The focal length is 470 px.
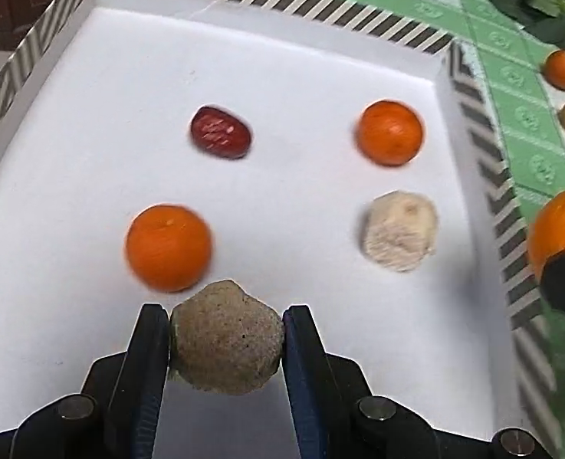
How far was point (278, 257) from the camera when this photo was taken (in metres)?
0.189

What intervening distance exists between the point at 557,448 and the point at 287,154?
6.76 inches

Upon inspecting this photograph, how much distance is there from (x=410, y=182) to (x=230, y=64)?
115 millimetres

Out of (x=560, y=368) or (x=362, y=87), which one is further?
(x=362, y=87)

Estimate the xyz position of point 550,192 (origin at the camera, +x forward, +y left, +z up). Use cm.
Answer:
(25.8, -16.6, 2.1)

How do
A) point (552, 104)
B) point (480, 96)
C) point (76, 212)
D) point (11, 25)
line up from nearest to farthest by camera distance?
point (76, 212)
point (480, 96)
point (552, 104)
point (11, 25)

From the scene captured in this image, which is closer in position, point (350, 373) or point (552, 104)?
point (350, 373)

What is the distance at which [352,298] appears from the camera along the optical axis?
0.187 meters

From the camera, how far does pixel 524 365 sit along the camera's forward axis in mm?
162

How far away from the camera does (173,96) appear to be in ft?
0.735

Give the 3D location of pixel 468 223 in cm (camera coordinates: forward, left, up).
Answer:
(22.4, -9.3, 0.2)

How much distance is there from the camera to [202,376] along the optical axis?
0.109m

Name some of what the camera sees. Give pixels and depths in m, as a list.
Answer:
- white tray (290,14): 0.256 m
- green checked tablecloth (520,90): 0.316 m
- red date (220,132): 0.198 m
- rough tan fruit (226,350): 0.109 m
- pale fruit (400,231): 0.182 m

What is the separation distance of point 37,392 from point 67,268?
4.9 cm

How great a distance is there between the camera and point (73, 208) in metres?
0.177

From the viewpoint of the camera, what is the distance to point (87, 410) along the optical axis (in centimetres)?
7.5

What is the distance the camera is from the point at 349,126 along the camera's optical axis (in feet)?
0.795

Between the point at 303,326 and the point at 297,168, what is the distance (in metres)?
0.118
